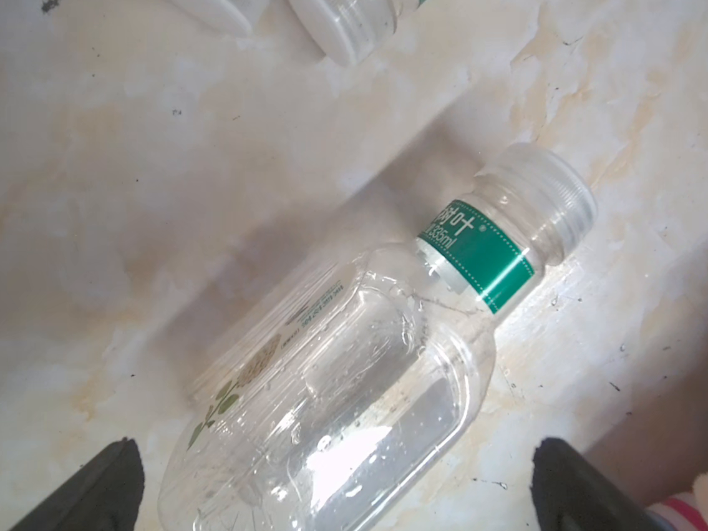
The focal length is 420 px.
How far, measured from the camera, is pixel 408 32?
0.17 meters

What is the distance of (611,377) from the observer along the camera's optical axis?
0.663 feet

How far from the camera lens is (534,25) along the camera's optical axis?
173 millimetres

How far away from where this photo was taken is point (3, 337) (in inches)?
6.37

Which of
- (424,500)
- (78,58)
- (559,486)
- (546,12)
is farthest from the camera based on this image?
(424,500)

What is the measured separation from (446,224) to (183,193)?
103 mm

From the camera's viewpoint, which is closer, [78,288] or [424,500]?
[78,288]

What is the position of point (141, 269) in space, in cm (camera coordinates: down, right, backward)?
(0.1, -8.6, -16.5)

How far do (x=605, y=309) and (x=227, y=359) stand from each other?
0.17 meters

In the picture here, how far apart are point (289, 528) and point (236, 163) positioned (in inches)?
4.71

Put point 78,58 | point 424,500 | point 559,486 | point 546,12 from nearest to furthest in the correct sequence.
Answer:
point 559,486, point 78,58, point 546,12, point 424,500

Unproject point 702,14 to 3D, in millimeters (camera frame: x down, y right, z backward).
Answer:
(-103, 152, -183)

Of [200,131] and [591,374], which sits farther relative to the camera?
[591,374]

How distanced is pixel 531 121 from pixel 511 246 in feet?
0.23

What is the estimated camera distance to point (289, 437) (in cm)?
12.7

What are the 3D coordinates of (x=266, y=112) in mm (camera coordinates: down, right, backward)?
(-58, -35, -163)

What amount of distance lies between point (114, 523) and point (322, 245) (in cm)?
11.0

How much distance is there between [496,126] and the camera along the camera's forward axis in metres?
0.18

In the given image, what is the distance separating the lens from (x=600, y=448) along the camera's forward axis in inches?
8.13

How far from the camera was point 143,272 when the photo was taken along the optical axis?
6.52 inches

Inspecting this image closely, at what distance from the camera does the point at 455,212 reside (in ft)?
0.48

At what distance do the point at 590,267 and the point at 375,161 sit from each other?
0.348 feet
